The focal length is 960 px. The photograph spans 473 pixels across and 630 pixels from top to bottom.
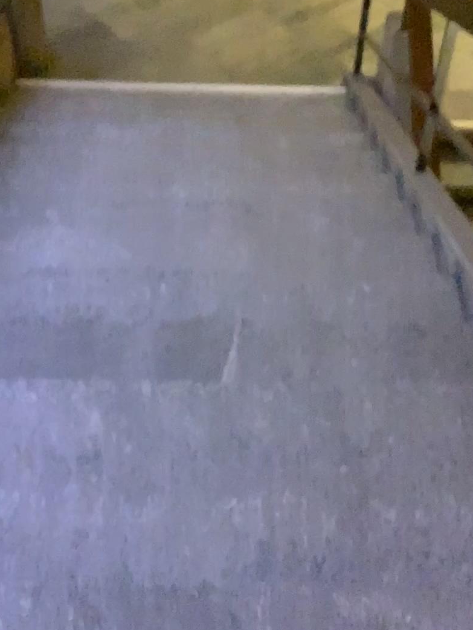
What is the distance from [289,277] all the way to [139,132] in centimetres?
155

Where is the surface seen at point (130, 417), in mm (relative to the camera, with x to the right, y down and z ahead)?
(-241, 232, 2232)

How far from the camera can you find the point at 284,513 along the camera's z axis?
1938mm

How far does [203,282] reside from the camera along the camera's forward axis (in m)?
2.92

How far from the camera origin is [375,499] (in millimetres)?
1996

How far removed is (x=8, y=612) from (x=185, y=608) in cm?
30

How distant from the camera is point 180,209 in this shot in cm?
340

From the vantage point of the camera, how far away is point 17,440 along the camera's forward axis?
2.10m

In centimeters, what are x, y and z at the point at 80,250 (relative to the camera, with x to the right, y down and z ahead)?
(-50, -21, 307)

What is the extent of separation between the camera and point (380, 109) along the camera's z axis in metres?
4.45

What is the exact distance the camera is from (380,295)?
287 centimetres

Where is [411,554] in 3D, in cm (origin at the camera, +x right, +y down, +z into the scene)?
(32, 43, 181)

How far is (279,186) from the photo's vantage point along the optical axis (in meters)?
3.62

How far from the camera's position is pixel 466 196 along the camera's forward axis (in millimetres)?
3217
